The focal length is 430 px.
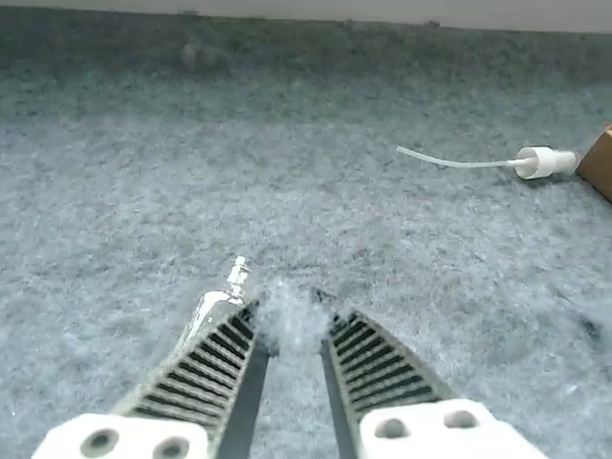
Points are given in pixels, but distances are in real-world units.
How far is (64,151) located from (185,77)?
11.4 centimetres

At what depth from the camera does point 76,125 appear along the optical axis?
0.31m

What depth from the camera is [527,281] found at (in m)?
0.25

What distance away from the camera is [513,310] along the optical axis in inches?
9.49

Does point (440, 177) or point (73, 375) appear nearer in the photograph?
point (73, 375)

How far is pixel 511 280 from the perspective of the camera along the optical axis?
253 mm

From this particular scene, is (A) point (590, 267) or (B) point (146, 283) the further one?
(A) point (590, 267)

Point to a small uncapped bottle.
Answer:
(225,292)

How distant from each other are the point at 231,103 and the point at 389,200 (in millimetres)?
148

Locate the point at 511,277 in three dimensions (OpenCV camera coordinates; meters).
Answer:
(0.121, 0.029, 0.255)

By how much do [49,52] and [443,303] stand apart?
1.217 ft

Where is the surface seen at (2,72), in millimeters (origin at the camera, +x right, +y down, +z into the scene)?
(-243, -126, 344)

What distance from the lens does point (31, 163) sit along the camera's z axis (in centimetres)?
28.5

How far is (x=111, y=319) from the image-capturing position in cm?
22.1

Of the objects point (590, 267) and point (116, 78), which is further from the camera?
point (116, 78)

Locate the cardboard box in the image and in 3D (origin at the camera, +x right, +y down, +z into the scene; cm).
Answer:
(600, 165), at (20.7, -4.5, 30.5)

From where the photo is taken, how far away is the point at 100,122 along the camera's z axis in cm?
31.4

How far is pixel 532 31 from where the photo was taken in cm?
44.3

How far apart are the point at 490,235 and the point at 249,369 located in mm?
217
